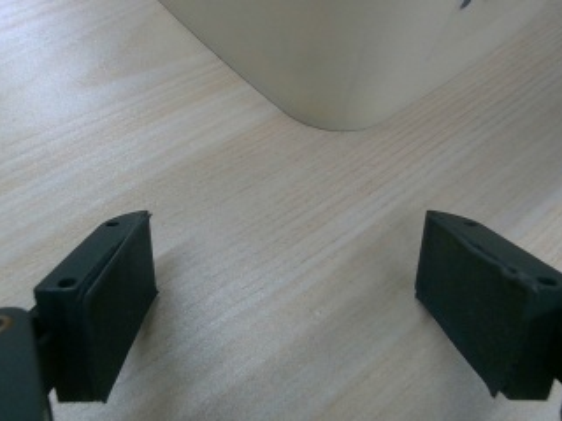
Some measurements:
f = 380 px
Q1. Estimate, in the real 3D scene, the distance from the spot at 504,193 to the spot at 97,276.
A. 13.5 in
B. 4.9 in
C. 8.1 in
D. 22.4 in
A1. B

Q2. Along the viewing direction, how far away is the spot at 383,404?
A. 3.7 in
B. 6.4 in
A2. A

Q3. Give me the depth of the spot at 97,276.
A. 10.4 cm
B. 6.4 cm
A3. B

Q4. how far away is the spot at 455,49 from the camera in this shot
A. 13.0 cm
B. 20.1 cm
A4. A

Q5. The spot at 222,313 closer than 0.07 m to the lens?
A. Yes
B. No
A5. B

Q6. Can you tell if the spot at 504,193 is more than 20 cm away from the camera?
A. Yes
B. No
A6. B

